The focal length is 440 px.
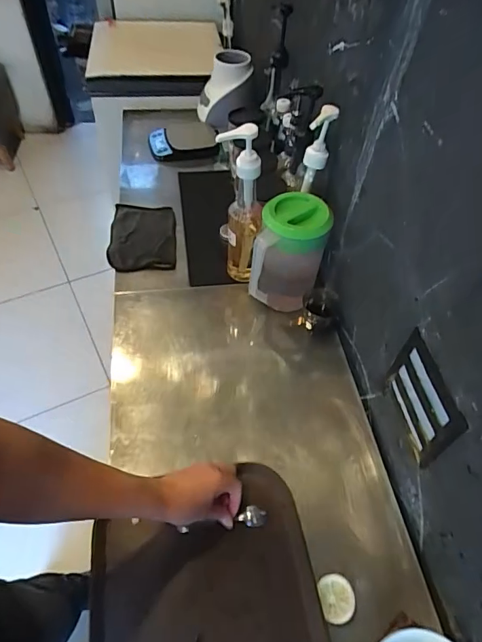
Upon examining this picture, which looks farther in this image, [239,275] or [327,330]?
[239,275]

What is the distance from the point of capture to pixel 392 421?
701mm

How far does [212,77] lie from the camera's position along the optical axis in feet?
4.604

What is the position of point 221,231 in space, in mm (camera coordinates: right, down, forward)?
(-43, -200, 969)

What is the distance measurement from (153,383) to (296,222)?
407 millimetres

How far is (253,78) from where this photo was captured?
4.219 ft

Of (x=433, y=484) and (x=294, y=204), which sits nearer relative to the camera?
(x=433, y=484)

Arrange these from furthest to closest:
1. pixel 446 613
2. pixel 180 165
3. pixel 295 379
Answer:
1. pixel 180 165
2. pixel 295 379
3. pixel 446 613

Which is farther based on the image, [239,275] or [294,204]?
[239,275]

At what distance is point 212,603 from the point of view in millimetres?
594

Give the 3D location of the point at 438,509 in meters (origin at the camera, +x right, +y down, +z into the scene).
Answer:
(0.270, 0.258, 0.597)

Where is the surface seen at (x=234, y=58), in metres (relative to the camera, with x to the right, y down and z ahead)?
(-0.019, -0.756, 1.257)

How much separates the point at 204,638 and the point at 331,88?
0.914 meters

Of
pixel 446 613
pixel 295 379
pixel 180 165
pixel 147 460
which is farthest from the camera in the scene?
pixel 180 165

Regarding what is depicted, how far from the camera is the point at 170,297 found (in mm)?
937

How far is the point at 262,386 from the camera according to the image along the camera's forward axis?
2.786 ft

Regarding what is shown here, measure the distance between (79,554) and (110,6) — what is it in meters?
2.009

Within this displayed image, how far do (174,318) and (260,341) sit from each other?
0.187 meters

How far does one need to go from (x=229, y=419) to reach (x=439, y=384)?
1.264ft

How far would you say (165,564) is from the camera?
0.622 m

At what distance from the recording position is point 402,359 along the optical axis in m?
0.649

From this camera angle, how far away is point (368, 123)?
0.684 meters

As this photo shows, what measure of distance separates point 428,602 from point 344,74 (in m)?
0.862
